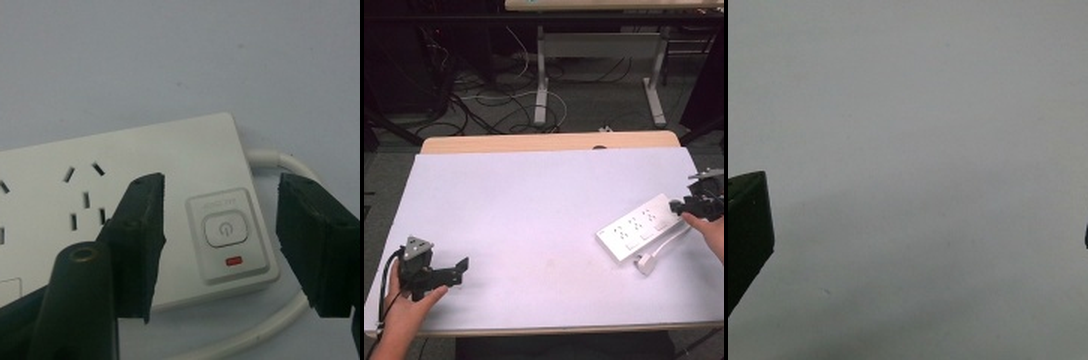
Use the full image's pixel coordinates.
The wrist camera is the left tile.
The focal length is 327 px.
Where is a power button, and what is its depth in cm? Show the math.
Pixel: (222, 228)
Endpoints: (206, 233), (246, 225)
Size in pixels = sqrt((246 - 206)^2 + (233 - 225)^2) = 41 px
True size ≈ 1.8 cm
Depth = focal length * true size / size in pixels = 327 * 1.8 / 41 = 14.4 cm
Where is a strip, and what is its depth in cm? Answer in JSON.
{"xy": [24, 209], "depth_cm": 14.7}
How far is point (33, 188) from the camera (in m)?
0.15
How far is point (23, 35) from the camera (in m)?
0.22
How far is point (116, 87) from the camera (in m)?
0.20
